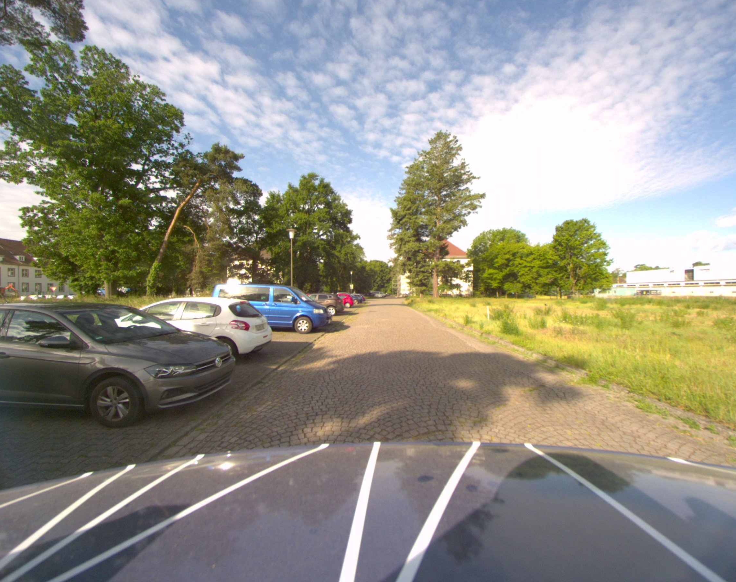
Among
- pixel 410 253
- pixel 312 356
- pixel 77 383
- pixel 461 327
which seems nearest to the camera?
pixel 77 383

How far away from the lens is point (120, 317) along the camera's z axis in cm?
490

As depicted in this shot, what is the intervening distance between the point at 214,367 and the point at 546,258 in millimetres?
51180

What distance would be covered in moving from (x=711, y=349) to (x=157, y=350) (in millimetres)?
12467

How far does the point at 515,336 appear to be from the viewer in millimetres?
9120

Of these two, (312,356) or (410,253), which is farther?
(410,253)

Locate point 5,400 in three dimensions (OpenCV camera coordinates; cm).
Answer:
(-413, 125, 351)

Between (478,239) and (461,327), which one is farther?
(478,239)

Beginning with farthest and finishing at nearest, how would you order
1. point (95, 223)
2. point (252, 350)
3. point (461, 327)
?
1. point (95, 223)
2. point (461, 327)
3. point (252, 350)

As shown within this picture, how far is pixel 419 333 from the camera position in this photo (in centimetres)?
1238

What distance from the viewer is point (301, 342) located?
1044 centimetres

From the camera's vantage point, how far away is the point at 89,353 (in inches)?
149

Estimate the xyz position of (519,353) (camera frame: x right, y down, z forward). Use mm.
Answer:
(4199, 1721, 7912)

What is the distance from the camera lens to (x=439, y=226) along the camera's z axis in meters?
47.5

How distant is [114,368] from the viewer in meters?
3.58

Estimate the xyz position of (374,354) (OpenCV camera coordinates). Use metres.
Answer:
(0.20, 1.75, 8.08)

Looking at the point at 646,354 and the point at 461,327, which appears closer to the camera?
the point at 646,354

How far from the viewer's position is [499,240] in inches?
2693

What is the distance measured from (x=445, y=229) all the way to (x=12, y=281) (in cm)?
10984

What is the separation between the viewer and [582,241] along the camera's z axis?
124 ft

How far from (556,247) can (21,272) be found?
125739mm

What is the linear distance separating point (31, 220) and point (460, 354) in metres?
67.5

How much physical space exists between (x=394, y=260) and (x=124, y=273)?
40248mm
